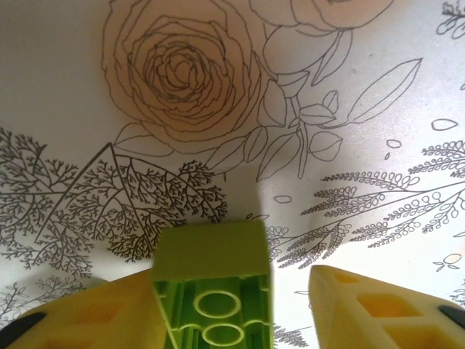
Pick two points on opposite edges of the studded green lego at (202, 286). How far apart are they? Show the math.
Actual size: about 3.1 cm
Edges: (154, 288), (270, 284)
Size in pixels = sqrt((270 - 154)^2 + (288 - 284)^2) = 116 px
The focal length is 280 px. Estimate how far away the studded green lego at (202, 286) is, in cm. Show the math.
Depth = focal length * actual size / size in pixels = 280 * 3.1 / 116 = 7.5 cm
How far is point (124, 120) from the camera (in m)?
0.073
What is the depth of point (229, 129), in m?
0.075
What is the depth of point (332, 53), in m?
0.065
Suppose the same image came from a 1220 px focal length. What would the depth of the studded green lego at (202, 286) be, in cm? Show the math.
Depth = focal length * actual size / size in pixels = 1220 * 3.1 / 116 = 32.6 cm
